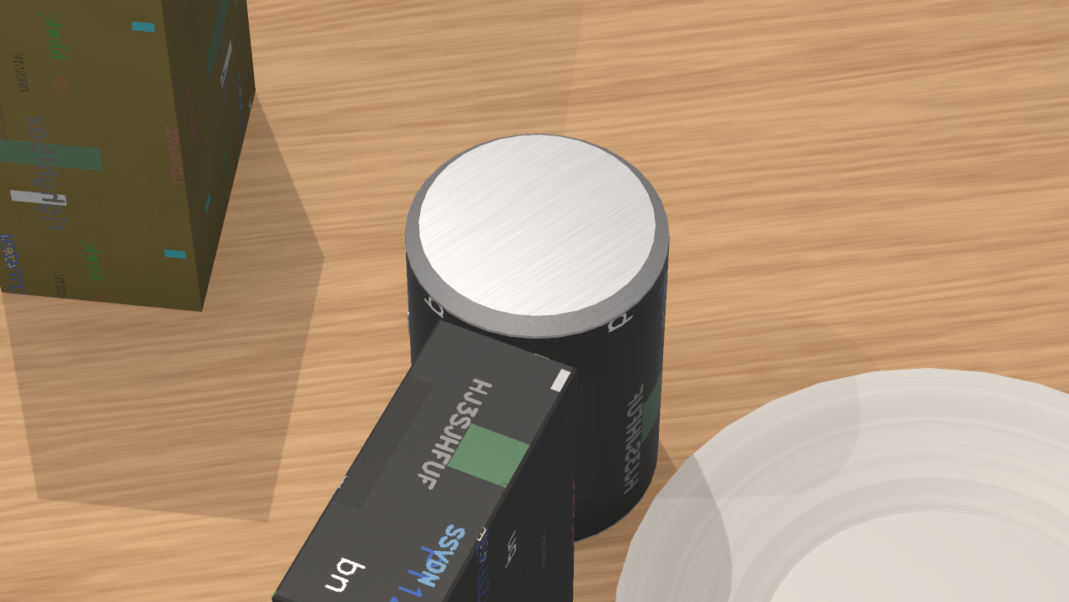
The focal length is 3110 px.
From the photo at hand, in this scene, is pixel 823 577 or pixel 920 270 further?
pixel 920 270

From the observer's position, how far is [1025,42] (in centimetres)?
106.2

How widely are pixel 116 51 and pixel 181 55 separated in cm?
2.5

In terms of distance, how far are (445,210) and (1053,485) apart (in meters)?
0.208

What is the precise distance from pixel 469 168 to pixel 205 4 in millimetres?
116

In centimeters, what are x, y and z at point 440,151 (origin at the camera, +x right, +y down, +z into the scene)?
(-3.1, -4.9, 103.1)

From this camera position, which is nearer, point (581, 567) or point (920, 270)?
point (581, 567)

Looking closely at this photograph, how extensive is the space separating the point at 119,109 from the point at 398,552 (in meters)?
0.258

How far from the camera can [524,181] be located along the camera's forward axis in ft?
2.876

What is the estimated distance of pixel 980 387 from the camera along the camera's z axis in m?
0.945

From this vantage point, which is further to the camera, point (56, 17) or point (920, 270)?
point (920, 270)

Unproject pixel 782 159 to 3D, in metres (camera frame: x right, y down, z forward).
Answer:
(0.082, -0.047, 1.029)

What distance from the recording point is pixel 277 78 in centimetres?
105.1

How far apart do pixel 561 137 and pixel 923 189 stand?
0.180 meters

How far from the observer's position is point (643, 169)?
1.026 m

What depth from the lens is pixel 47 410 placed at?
964mm

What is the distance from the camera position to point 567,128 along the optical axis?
1.037 metres

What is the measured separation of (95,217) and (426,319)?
14.0 cm

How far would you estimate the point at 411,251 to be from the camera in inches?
34.04

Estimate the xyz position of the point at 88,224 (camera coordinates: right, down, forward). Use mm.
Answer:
(-137, -24, 960)

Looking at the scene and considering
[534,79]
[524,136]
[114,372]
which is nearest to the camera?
[524,136]

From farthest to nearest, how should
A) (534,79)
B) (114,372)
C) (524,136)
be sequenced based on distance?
(534,79) > (114,372) > (524,136)

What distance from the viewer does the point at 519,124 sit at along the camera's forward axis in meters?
1.038
